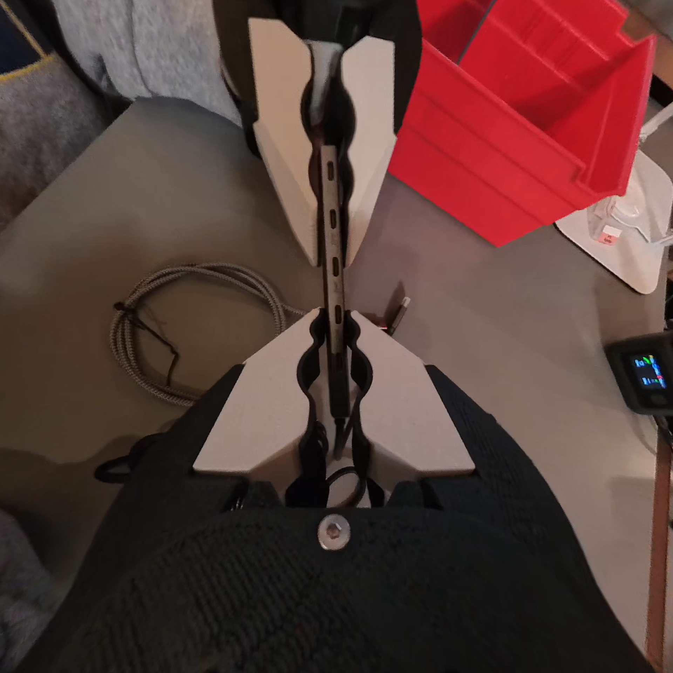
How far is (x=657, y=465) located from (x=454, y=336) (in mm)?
257

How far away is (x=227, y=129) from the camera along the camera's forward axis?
0.241m

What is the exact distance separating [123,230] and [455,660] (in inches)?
10.41

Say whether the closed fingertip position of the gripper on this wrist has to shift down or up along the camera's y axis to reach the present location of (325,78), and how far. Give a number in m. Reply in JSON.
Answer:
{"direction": "up", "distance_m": 0.121}

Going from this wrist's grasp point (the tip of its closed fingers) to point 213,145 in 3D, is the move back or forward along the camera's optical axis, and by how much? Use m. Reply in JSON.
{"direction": "forward", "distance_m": 0.082}

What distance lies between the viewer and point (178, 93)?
0.223m

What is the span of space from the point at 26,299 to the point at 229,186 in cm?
15.6

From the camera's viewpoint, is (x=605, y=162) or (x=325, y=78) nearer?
(x=325, y=78)

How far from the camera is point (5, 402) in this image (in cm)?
16.6

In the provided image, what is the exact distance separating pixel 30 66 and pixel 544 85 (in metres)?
0.454

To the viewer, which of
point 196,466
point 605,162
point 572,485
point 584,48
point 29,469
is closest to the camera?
point 196,466

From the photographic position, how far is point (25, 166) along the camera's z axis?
0.618ft

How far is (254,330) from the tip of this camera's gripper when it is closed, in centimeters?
8.6

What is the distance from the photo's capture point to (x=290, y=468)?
0.230 feet

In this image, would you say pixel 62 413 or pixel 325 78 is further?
pixel 62 413

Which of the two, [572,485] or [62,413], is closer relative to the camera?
[62,413]

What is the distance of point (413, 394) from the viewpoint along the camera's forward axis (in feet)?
0.278

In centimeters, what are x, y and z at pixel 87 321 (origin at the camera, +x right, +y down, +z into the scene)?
(-16.3, -1.0, 18.5)

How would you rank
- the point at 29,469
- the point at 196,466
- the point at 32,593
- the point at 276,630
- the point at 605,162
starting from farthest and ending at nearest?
the point at 605,162 > the point at 29,469 > the point at 32,593 > the point at 196,466 > the point at 276,630

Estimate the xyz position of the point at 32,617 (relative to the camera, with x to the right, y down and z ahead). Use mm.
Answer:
(-136, 125, 126)

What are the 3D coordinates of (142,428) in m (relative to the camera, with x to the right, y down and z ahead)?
(-0.124, 0.059, 0.181)

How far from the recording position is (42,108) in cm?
18.7

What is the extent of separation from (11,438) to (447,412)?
9.33 inches

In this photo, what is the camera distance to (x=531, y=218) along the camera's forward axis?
0.798 feet

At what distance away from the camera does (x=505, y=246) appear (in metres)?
0.298

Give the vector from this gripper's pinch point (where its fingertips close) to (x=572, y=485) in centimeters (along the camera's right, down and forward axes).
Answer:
(21.5, 14.9, 10.3)

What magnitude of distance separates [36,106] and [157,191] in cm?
7.8
